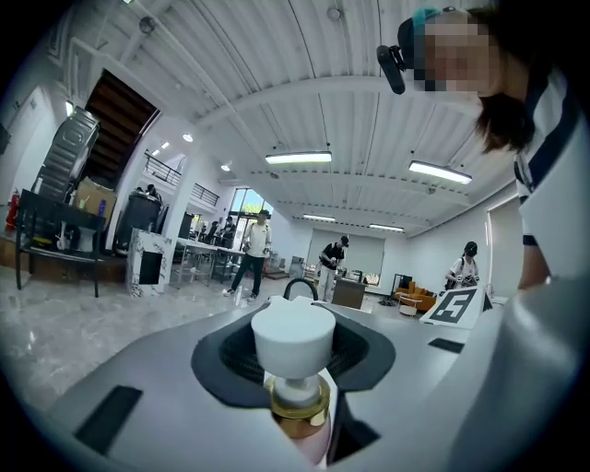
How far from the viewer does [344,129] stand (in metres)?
1.699

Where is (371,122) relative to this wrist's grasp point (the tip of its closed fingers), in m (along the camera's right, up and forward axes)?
(1.081, 1.605, 1.317)

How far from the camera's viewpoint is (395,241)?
15.993ft

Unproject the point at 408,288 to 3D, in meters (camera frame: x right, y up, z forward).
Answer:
(4.379, -1.963, 4.140)

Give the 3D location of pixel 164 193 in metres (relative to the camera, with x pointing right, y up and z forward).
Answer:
(-6.402, 2.154, 5.392)

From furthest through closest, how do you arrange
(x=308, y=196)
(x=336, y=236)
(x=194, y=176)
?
1. (x=336, y=236)
2. (x=308, y=196)
3. (x=194, y=176)

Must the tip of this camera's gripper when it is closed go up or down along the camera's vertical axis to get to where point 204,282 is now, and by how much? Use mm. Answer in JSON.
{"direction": "down", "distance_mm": 912}

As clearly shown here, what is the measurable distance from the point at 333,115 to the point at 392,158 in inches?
49.47

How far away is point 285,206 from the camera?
4.920 meters

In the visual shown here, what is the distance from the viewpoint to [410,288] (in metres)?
3.901

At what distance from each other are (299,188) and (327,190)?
0.814 m

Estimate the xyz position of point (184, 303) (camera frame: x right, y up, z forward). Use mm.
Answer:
(-1446, -920, 1498)

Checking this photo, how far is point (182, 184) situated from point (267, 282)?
10.949ft

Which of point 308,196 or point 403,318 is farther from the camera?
point 308,196

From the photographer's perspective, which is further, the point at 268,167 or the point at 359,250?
the point at 359,250

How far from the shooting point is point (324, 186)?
136.16 inches

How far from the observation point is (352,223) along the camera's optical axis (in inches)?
195.10

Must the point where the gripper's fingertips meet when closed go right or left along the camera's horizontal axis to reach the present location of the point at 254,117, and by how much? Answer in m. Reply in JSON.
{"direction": "left", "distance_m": 0.593}

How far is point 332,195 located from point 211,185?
5.685m

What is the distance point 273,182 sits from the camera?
375.0 centimetres

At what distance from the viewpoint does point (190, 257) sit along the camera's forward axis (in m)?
3.048

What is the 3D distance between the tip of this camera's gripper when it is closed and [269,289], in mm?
3561

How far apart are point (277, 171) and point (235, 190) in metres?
3.130

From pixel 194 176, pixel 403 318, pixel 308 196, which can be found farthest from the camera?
pixel 308 196

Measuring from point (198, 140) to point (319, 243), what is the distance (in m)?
4.683

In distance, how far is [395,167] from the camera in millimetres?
2072
